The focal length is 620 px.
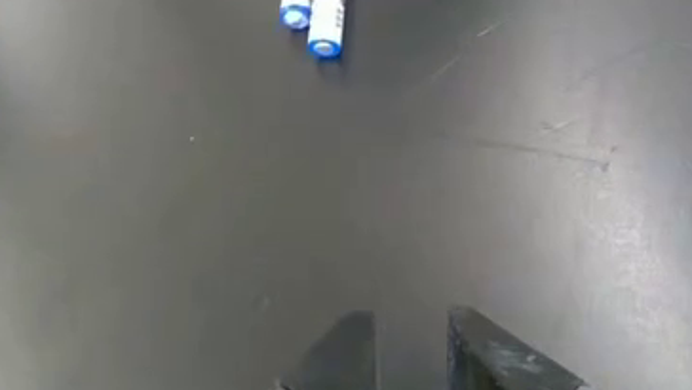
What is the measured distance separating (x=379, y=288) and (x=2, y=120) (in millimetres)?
150

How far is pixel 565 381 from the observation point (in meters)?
0.075

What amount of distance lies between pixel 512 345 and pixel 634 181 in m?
0.101

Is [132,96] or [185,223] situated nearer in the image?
[185,223]

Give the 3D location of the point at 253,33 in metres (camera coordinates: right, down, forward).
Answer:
(-0.031, -0.054, 0.211)

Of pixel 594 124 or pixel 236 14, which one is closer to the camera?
pixel 594 124

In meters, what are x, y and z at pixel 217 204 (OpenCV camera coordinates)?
(-0.040, 0.003, 0.193)

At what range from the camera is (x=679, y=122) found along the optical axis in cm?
17.2

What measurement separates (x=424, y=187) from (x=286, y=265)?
46 millimetres

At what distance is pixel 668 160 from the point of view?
0.554ft

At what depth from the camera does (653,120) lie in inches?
6.83

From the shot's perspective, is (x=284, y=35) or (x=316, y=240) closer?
(x=316, y=240)

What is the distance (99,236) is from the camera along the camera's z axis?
0.648 ft

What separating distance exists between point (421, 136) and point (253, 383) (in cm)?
8.6

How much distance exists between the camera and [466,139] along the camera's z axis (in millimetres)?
183

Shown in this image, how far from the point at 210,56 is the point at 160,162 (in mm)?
40

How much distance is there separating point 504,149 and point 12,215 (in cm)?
16.2

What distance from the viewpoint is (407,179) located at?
0.598 feet

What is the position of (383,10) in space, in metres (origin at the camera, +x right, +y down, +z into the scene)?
(0.012, -0.059, 0.204)

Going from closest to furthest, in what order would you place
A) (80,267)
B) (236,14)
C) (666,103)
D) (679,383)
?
1. (679,383)
2. (666,103)
3. (80,267)
4. (236,14)

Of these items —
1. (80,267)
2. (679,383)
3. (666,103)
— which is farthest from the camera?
(80,267)

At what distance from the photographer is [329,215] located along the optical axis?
184 millimetres

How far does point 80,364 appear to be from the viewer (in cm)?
18.4
